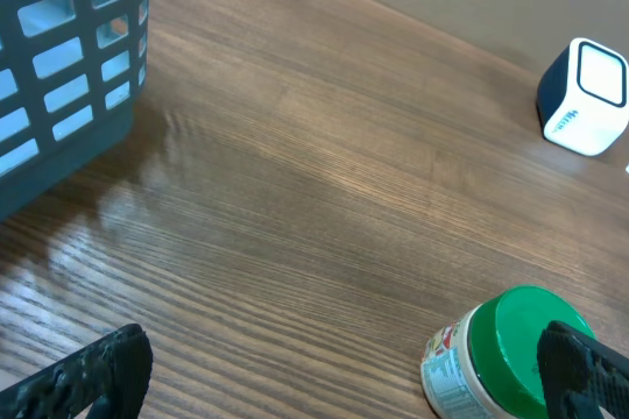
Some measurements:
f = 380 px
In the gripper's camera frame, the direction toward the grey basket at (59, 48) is up.
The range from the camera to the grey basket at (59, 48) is 17 cm.
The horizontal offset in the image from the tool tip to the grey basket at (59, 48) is 13 cm left.
